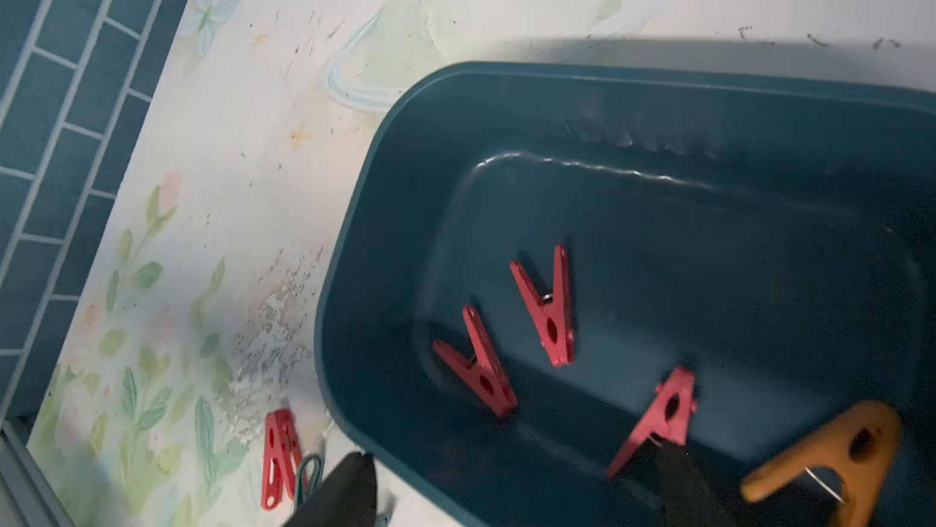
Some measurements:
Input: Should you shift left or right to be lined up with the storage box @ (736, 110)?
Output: right
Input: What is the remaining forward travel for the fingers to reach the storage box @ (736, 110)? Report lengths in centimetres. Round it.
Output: 9 cm
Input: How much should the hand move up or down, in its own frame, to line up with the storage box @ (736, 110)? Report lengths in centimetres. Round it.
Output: up 6 cm
